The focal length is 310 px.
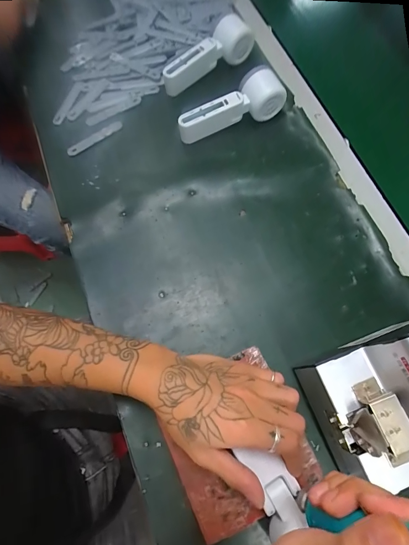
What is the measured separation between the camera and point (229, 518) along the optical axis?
299 millimetres

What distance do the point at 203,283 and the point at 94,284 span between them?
0.143m

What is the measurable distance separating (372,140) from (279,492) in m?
0.777

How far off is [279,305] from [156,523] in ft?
0.918

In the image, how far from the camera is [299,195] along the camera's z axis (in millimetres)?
453

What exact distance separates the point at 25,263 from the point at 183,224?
1.005 metres

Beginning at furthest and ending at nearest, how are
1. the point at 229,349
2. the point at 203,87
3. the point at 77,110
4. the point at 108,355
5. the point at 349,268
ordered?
the point at 203,87 > the point at 77,110 > the point at 349,268 > the point at 229,349 > the point at 108,355

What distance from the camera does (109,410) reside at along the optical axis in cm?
53.7

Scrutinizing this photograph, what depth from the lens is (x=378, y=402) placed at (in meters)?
0.277

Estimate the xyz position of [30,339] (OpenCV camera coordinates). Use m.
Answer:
(-0.173, 0.067, 0.312)

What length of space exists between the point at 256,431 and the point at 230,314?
16.0 cm

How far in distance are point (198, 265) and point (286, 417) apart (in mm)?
217

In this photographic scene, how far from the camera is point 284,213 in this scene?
0.444 meters

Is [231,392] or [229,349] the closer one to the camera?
[231,392]

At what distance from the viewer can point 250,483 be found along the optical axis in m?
0.278

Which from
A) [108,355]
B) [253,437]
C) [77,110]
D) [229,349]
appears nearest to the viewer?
[253,437]

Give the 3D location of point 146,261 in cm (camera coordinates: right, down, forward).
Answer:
(-7.8, -1.5, 42.1)

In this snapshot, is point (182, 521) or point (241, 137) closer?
point (182, 521)

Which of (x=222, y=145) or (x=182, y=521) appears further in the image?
(x=222, y=145)

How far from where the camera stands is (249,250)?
43.4 centimetres

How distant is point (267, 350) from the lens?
388 mm

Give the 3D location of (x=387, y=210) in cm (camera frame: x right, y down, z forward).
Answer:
(26.3, -8.9, 45.0)

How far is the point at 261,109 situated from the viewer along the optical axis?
18.71 inches
